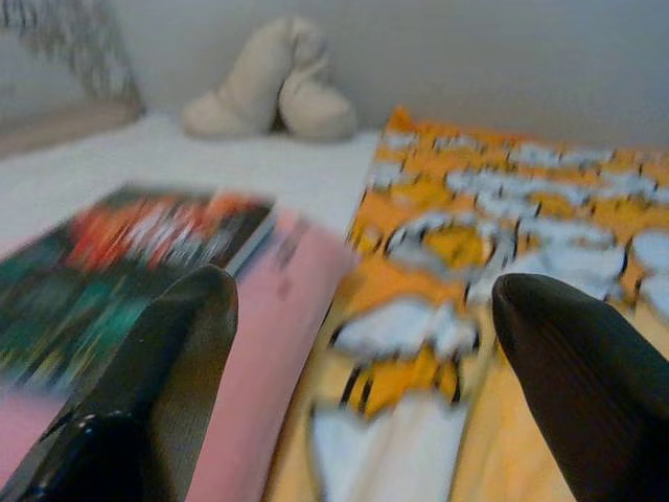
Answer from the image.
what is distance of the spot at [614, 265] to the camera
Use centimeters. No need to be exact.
Its depth is about 51 cm.
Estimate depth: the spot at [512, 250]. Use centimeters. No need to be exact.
Close to 55 cm.
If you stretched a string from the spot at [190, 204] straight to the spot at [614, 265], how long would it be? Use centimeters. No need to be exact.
My estimate is 50 cm.
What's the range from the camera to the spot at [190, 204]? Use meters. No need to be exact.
The spot at [190, 204] sits about 0.34 m away.
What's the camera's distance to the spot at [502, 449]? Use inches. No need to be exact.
That's 11 in.
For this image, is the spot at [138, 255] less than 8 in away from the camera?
nope
